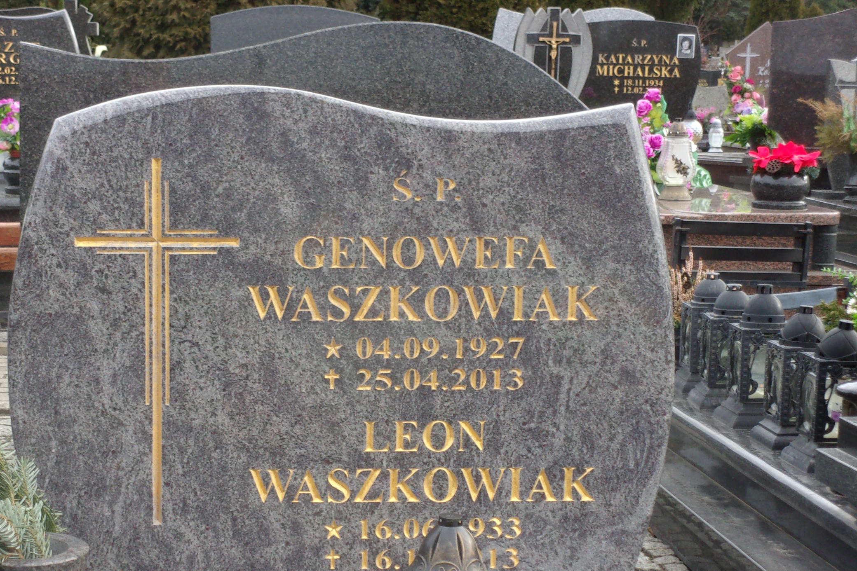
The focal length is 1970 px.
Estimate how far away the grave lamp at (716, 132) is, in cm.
1218.2
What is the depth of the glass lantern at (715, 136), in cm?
1218.2
